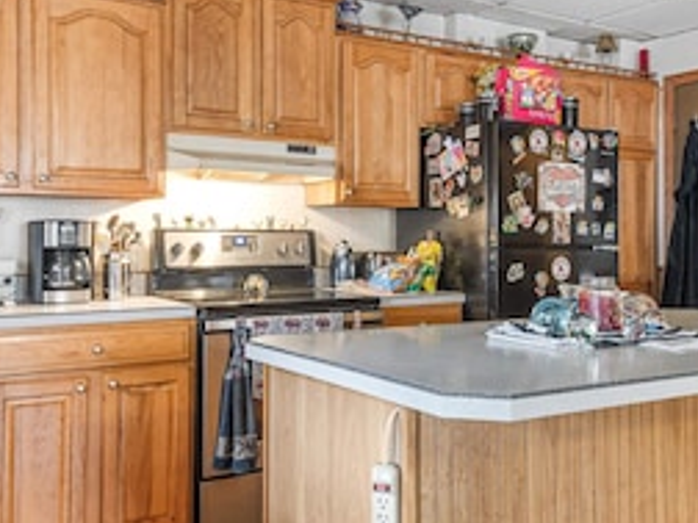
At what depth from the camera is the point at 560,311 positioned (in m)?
2.07

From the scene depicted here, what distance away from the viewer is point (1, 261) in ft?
10.9

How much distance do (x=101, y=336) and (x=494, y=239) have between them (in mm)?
1873

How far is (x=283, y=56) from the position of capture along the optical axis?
146 inches

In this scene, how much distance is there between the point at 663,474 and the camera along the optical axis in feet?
6.27

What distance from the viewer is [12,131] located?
3.12m

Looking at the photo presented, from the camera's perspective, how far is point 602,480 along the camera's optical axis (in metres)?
1.81

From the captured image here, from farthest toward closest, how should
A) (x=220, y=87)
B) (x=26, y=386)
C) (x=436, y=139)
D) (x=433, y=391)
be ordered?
(x=436, y=139) > (x=220, y=87) > (x=26, y=386) > (x=433, y=391)

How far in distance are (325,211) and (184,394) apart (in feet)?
4.88

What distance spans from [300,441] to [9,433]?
4.78ft

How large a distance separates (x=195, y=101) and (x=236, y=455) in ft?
4.94

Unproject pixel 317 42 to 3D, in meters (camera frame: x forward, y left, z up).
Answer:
(3.82, 0.15, 1.06)

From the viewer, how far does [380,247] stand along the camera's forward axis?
450 cm

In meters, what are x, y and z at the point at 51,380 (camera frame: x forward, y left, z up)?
(2.92, 1.07, -0.42)

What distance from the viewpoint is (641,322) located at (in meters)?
2.08

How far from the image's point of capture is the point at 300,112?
12.4 ft

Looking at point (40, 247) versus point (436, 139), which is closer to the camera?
point (40, 247)

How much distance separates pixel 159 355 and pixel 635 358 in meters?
1.90

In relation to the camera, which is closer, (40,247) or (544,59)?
(40,247)

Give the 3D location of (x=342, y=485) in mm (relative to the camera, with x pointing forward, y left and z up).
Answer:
(1746, 15, -476)

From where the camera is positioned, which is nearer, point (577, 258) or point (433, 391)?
point (433, 391)

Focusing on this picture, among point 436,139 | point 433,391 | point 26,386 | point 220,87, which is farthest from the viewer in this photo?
point 436,139

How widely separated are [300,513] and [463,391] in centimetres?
69
